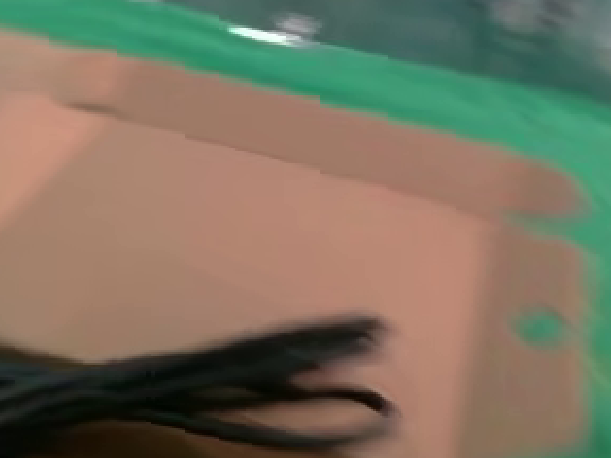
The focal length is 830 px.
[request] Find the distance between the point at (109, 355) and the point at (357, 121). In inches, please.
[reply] Taking depth into account, the point at (109, 355) and the point at (357, 121) are 7.9 inches apart.
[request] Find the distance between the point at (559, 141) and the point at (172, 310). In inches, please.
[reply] Taking depth into account, the point at (559, 141) and the point at (172, 310) are 16.3 inches apart.
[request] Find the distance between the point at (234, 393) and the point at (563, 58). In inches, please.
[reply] Taking depth into account, the point at (234, 393) and the point at (563, 58) are 102.8 inches apart.
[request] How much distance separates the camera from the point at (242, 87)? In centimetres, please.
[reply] Relative to the camera, the point at (242, 87) sits at a depth of 48.9 centimetres.
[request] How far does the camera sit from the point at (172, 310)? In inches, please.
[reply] The camera sees the point at (172, 310) at a depth of 14.4 inches.
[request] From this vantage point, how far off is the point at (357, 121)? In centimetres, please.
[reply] In camera coordinates, the point at (357, 121) has a depth of 46.9 centimetres.
